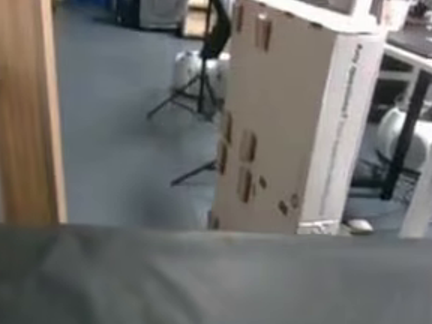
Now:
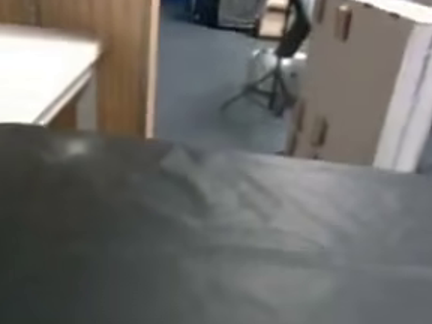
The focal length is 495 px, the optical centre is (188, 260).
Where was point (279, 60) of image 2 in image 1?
[204, 63]
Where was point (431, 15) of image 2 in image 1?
[353, 24]
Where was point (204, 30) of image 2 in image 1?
[127, 33]
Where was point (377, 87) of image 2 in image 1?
[303, 102]
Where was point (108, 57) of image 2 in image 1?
[4, 88]
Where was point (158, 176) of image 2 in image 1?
[38, 285]
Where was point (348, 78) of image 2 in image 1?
[273, 91]
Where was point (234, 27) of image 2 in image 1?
[157, 28]
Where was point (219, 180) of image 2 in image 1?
[118, 282]
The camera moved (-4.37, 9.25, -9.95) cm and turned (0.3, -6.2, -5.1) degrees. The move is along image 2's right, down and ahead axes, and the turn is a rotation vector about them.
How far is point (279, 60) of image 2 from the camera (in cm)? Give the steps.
Same point in image 1: (204, 63)
Lens distortion: small
Without the rotation = (204, 63) rotated by (-0.3, 6.2, 5.1) degrees = (275, 68)
Shift in y = 68 - 60 = 8 px, too small to triangulate
Estimated depth ≈ 343.3 cm
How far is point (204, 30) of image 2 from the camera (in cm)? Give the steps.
Same point in image 1: (127, 33)
Lens distortion: small
Without the rotation = (127, 33) rotated by (-0.3, 6.2, 5.1) degrees = (201, 35)
Shift in y = 35 - 30 = 5 px, too small to triangulate
Estimated depth ≈ 532.1 cm
